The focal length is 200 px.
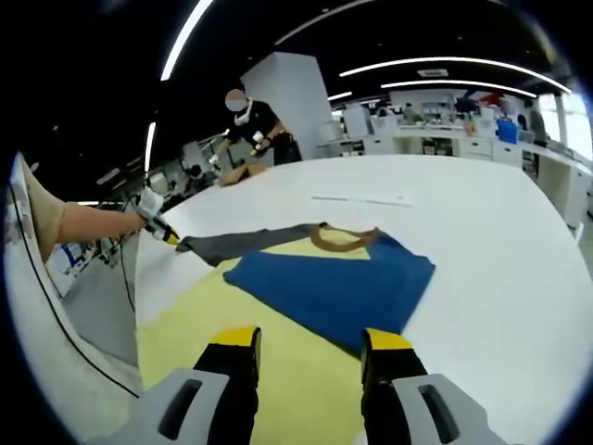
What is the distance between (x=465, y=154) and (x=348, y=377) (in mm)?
2296

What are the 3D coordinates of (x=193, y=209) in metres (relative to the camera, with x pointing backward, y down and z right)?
(-1.022, -0.163, -0.668)

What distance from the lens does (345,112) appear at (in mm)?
2118

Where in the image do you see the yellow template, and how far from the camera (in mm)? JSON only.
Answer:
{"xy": [205, 324], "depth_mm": 238}

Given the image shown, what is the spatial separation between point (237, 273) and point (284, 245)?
10.1cm

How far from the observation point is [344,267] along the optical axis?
0.27 meters

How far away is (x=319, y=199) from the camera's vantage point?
545mm

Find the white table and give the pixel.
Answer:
(483, 233)

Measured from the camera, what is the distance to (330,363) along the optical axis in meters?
0.16

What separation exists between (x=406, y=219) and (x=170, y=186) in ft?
18.50

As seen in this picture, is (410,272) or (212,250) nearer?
(410,272)

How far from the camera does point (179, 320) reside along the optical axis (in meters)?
0.26

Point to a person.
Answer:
(256, 120)

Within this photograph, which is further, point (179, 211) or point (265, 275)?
point (179, 211)

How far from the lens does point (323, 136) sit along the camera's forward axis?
267.0 centimetres

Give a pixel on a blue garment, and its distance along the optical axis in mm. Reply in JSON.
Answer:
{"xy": [333, 287], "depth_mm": 241}

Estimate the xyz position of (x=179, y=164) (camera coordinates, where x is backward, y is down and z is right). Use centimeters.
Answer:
(-428.1, -195.7, -343.7)

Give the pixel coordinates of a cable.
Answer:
[125,278]

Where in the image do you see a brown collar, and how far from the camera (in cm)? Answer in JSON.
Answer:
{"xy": [338, 243], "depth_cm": 32.4}

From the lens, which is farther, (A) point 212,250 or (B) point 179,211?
(B) point 179,211

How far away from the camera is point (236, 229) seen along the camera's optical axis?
1.700 feet

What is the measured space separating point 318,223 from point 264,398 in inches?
13.03

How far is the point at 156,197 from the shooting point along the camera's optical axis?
0.43 meters
